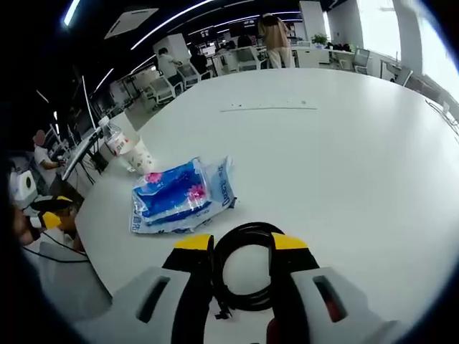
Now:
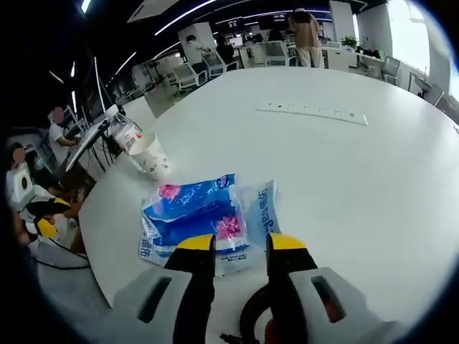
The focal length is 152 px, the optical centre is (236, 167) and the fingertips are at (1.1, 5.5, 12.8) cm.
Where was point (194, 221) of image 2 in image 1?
[171, 190]
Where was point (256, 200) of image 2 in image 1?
[216, 172]
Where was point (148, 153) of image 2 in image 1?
[135, 151]
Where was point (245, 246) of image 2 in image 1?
[208, 203]
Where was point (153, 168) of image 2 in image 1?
[140, 163]
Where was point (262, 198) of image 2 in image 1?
[220, 170]
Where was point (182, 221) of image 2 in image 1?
[163, 192]
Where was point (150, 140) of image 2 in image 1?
[137, 141]
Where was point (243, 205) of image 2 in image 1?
[206, 176]
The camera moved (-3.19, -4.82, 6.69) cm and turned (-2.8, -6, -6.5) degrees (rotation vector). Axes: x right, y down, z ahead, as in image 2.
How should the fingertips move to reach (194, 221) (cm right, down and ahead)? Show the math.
Same point in image 1: (171, 190)
Lens distortion: small
With the camera's turn undone = (171, 190) rotated by (2.8, 6, 6.5) degrees = (188, 175)
Shift in y = 175 − 221 = -46 px
Pixels from centre = 175 − 167 = 8 px
Depth = (focal length × move down − pixels from centre × move ahead) ÷ shift = (152 × (-4.82) − 8 × 6.69) ÷ (-46) = (-732.64 − 53.52) ÷ (-46) = -786.16 ÷ (-46) = 17.1 cm
Right of the camera ≈ -5.1 cm
Down from the camera ≈ 6.5 cm
Offset = (right, down, depth) − fingertips = (-5.1, 6.5, 17.1) − (1.1, 5.5, 12.8) = (-6.2, 1.0, 4.3) cm
Would closing now pinch that exact spot? no
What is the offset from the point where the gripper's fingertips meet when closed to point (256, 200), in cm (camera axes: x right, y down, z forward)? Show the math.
Same point in image 1: (216, 172)
Lens distortion: small
With the camera's turn undone = (216, 172) rotated by (2.8, 6, 6.5) degrees = (232, 163)
Shift in y = 163 − 200 = -37 px
Pixels from centre = 163 − 167 = -4 px
Depth = (focal length × move down − pixels from centre × move ahead) ÷ shift = (152 × (-4.82) − (-4) × 6.69) ÷ (-37) = (-732.64 − (-26.76)) ÷ (-37) = -705.88 ÷ (-37) = 19.1 cm
Right of the camera = (x − centre x) × depth ÷ focal length = (256 − 236) × 19.1 ÷ 152 = 2.5 cm
Down from the camera = (y − centre y) × depth ÷ focal length = (200 − 167) × 19.1 ÷ 152 = 4.1 cm
Offset = (right, down, depth) − fingertips = (2.5, 4.1, 19.1) − (1.1, 5.5, 12.8) = (1.4, -1.4, 6.3) cm
Would closing now pinch that exact spot? no
